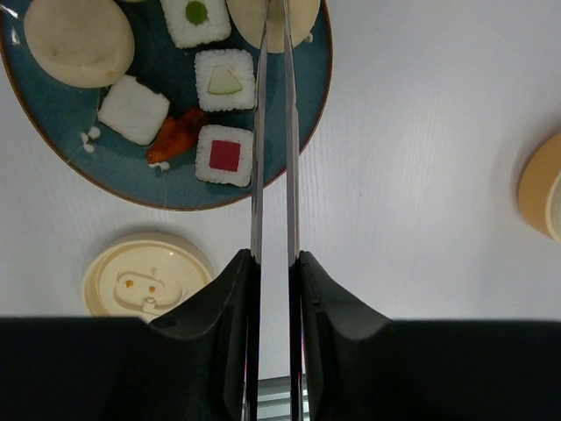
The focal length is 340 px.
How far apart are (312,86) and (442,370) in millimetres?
244

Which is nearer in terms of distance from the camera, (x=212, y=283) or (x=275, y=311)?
(x=212, y=283)

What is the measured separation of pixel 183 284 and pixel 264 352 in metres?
0.12

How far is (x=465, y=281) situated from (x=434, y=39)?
0.25 m

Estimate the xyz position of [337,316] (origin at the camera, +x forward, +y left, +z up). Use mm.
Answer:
(78, -13, -24)

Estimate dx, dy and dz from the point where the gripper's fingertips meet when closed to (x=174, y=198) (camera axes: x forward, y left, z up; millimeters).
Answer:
(117, 82, 31)

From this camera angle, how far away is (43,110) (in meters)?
0.23

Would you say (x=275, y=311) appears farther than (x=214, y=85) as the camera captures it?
Yes

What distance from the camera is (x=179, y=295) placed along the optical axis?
323 mm

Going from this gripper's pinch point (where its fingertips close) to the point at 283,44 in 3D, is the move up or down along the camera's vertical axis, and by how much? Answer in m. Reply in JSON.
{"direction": "up", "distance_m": 0.117}

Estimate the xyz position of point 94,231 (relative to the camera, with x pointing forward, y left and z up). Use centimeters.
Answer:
(29.6, 16.4, -1.6)

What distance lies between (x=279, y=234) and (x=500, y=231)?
233 mm

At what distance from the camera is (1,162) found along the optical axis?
26.5 centimetres

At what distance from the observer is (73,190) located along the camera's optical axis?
0.28m

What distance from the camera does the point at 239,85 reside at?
0.23m

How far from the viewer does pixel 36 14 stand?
192 millimetres

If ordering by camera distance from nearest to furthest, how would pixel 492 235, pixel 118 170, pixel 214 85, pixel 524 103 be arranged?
pixel 214 85
pixel 118 170
pixel 524 103
pixel 492 235

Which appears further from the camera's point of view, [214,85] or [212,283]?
[214,85]

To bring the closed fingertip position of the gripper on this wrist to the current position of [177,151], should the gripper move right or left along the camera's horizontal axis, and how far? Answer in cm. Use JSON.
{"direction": "left", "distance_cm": 7.2}

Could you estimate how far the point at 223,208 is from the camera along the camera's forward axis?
303 millimetres

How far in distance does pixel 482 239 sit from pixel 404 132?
152 mm

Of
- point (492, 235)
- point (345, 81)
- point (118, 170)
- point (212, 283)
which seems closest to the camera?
point (212, 283)

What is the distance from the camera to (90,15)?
198mm

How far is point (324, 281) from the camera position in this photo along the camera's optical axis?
0.10 m

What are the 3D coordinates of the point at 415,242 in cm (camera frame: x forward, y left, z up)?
(34.4, -13.5, -2.9)

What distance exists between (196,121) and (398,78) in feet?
0.55

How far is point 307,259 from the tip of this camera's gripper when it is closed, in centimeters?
2.3
